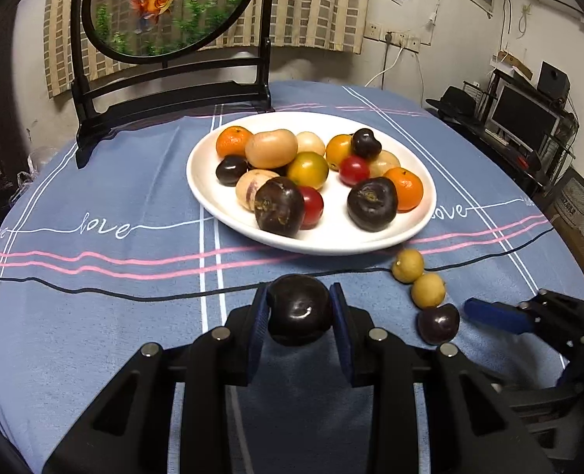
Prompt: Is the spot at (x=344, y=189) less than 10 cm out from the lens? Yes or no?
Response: No

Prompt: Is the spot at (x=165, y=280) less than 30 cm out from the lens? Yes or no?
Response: Yes

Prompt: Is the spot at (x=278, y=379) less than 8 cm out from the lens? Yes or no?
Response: No

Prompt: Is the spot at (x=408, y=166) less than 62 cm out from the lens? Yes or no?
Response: Yes

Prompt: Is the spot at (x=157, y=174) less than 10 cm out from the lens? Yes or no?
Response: No

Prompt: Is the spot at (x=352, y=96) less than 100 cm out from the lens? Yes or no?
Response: Yes

